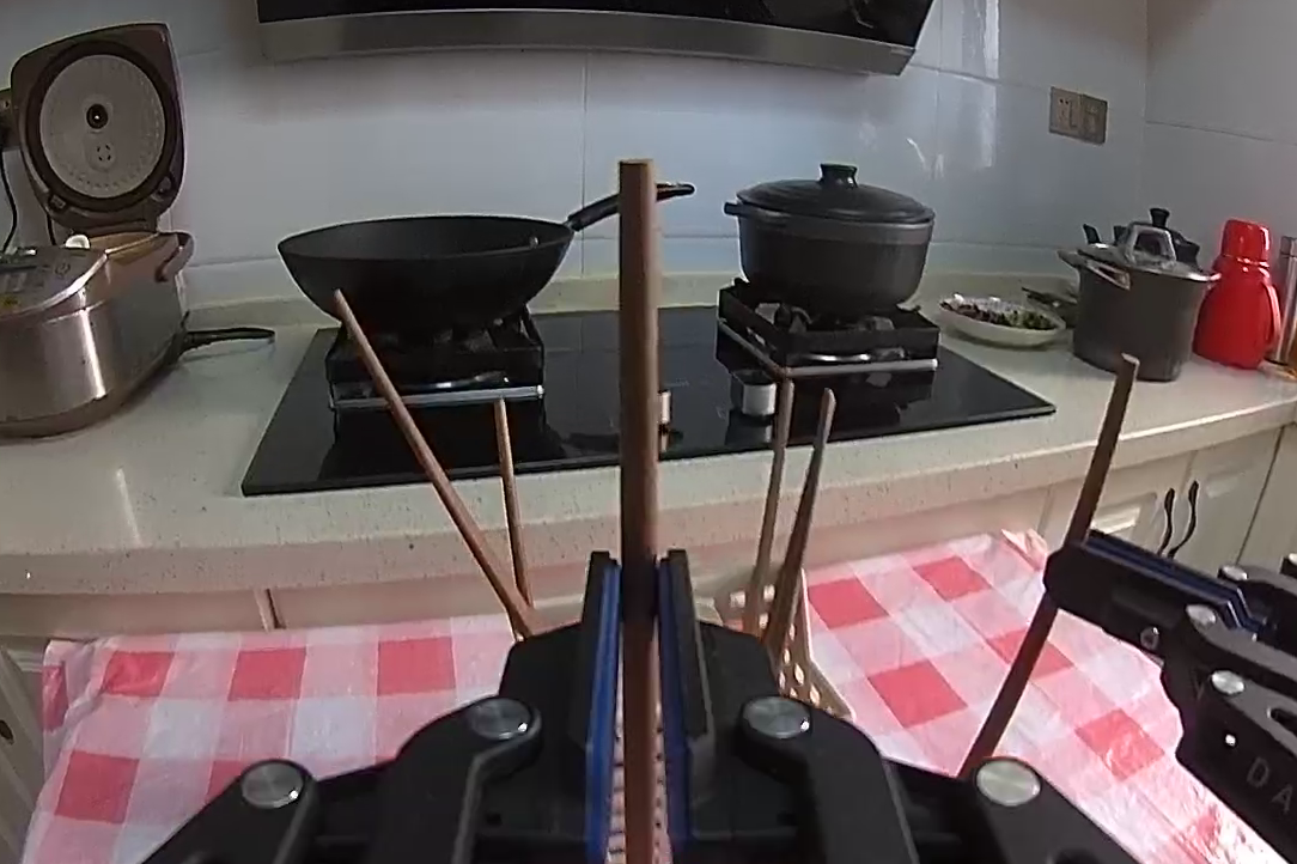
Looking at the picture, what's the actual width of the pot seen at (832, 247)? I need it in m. 0.16 m.
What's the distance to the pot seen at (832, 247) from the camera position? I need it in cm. 74 cm.
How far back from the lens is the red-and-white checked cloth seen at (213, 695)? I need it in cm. 43 cm.
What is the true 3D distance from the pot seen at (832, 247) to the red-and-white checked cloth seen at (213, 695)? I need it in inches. 27 in.
